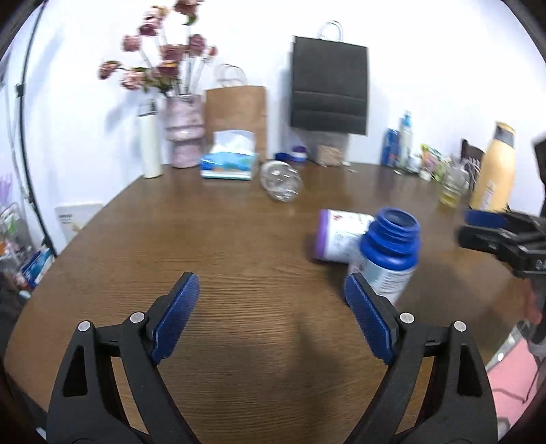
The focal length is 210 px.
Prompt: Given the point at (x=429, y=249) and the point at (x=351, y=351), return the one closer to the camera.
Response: The point at (x=351, y=351).

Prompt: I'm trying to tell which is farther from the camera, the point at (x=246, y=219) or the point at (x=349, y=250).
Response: The point at (x=246, y=219).

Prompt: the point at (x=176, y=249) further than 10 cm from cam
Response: Yes.

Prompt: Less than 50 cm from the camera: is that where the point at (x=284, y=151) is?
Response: No.

